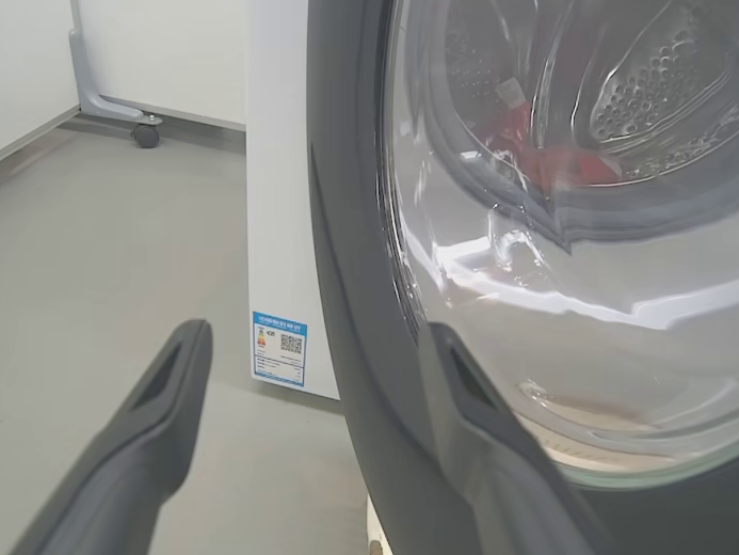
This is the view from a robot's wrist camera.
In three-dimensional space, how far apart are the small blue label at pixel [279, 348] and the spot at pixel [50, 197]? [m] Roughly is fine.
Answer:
I get 0.61 m.
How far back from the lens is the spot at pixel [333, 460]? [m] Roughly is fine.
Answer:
About 0.59 m from the camera.
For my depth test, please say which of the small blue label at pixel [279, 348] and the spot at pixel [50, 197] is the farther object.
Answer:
The more distant is the spot at pixel [50, 197].
